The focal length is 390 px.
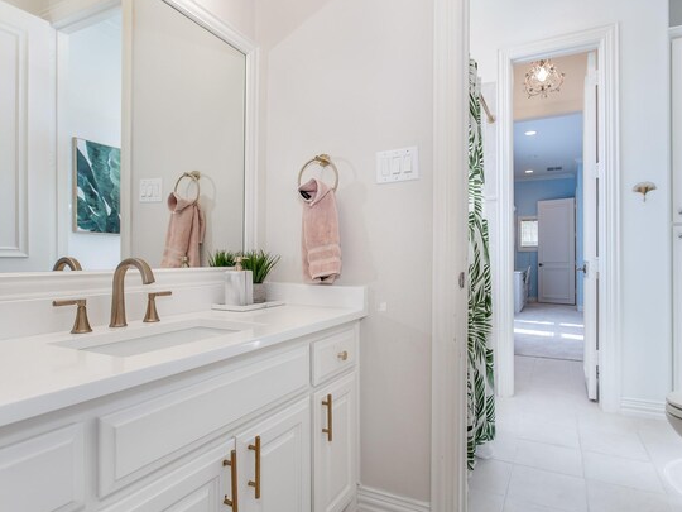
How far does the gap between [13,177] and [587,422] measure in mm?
3001

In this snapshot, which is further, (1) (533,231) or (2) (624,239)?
(1) (533,231)

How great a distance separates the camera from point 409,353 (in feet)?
4.82

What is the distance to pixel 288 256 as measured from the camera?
5.77 ft

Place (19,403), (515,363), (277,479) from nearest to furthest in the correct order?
(19,403) → (277,479) → (515,363)

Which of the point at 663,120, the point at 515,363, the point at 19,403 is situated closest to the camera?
the point at 19,403

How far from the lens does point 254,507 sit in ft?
3.33

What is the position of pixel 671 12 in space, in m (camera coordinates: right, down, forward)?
(2.17, -1.60, 2.44)

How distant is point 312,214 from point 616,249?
2.14m

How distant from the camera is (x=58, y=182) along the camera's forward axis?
1.17m

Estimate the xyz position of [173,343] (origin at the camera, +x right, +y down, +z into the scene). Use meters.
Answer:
(-0.53, 0.28, 1.27)

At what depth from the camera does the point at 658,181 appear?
93.9 inches

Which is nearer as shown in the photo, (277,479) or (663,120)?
(277,479)

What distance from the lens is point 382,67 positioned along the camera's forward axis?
154 centimetres

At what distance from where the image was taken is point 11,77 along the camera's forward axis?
1.08 metres

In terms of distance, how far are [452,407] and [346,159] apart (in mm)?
1038

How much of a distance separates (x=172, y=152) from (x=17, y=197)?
547 mm

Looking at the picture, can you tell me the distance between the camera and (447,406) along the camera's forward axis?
4.52ft

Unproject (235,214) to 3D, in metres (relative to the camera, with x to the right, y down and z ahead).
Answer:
(-0.46, -0.18, 1.75)

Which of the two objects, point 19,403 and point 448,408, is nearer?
point 19,403

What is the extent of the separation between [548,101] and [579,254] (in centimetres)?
418

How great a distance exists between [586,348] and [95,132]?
3.18 meters

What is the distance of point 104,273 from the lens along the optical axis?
1240 millimetres
